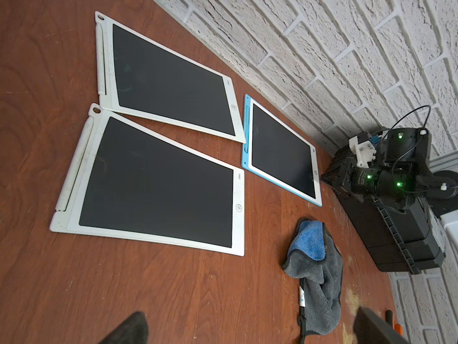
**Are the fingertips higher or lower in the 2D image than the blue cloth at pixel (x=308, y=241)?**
In the 2D image, the fingertips appear lower than the blue cloth at pixel (x=308, y=241).

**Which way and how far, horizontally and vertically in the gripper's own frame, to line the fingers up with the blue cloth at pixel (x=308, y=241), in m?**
Shift 0.113m right and 0.193m down.

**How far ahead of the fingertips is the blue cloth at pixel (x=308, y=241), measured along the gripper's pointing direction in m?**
I'd say 0.294m.

